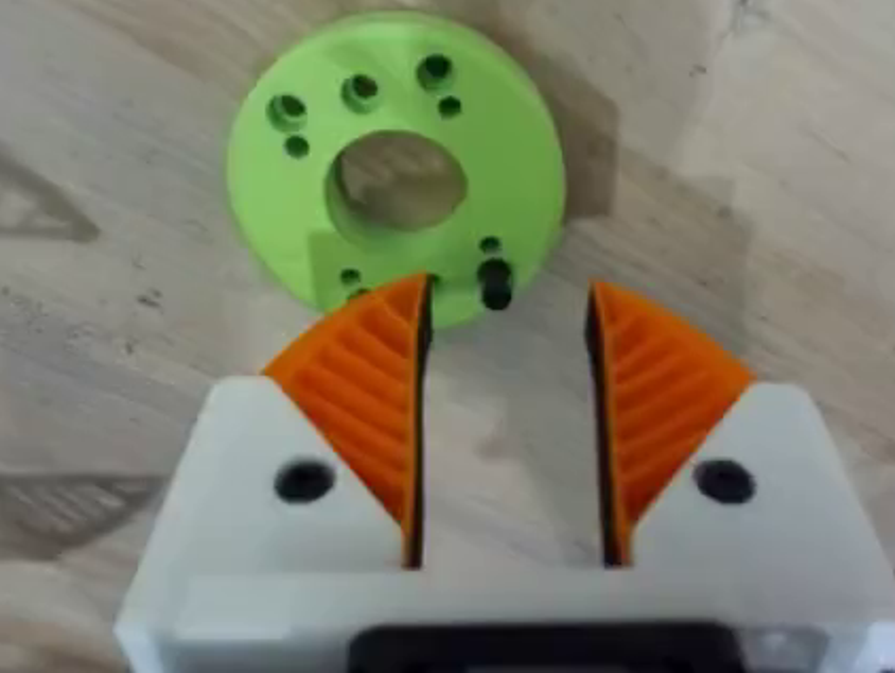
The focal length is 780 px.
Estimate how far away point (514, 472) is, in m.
0.280
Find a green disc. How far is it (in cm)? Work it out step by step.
Location: (393, 71)
Endpoints: (232, 143), (562, 187)
Size in pixels = sqrt((562 - 232)^2 + (187 - 143)^2) = 333 px
Real size: about 8.4 cm
Depth = focal length * real size / size in pixels = 780 * 8.4 / 333 = 19.7 cm
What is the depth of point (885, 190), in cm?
22.7
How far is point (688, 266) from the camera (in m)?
0.238
